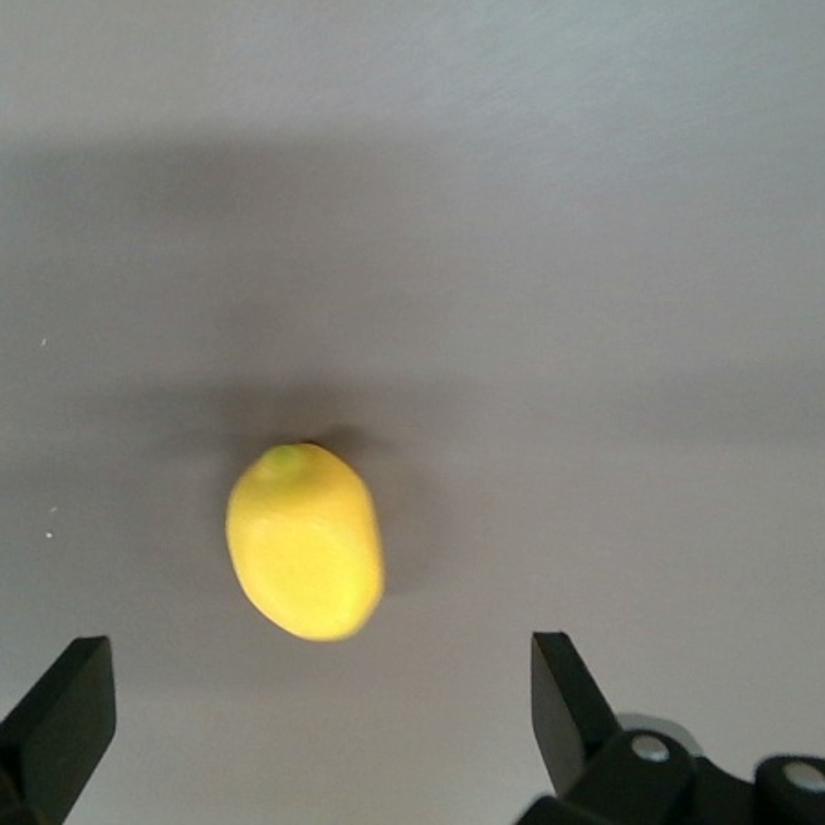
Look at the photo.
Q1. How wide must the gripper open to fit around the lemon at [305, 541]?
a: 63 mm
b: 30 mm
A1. a

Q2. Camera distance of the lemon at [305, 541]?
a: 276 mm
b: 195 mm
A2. a

